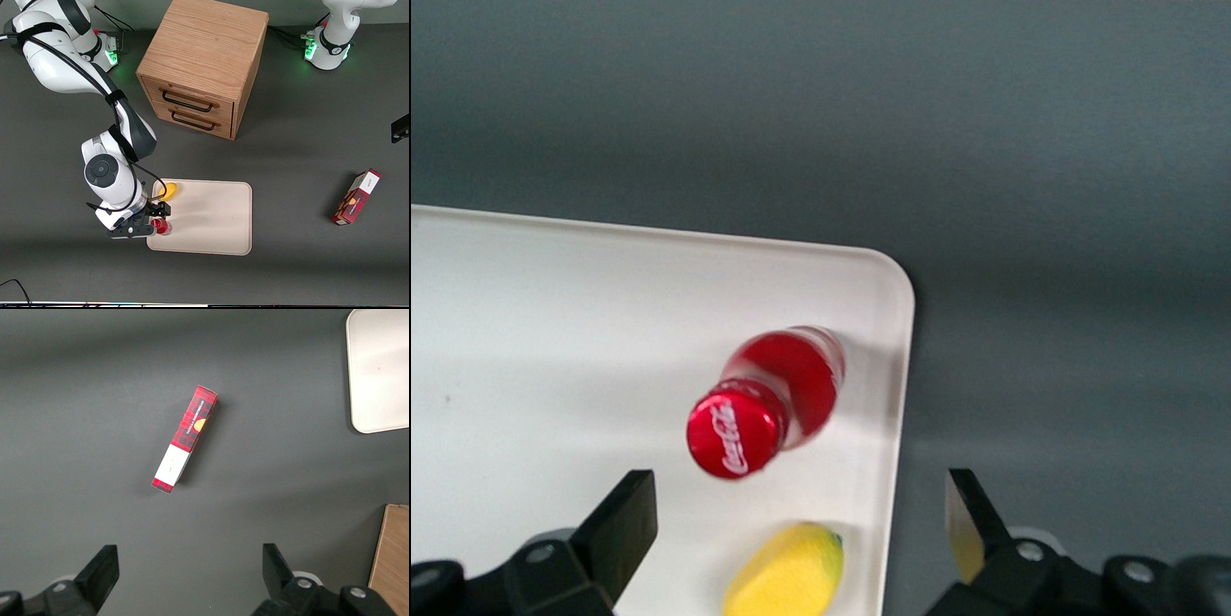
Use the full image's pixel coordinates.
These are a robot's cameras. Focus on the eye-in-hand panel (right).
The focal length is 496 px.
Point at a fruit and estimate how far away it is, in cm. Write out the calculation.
Pixel: (786, 569)
Endpoints: (741, 569), (843, 569)
Span in pixels = 843 - 741 = 102 px
Real span: about 6.0 cm
Depth = focal length * real span / span in pixels = 496 * 6.0 / 102 = 29.2 cm
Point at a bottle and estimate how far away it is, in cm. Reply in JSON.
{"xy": [772, 399], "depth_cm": 15.4}
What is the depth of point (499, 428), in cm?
33.1
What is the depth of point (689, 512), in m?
0.324
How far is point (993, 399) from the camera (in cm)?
32.0
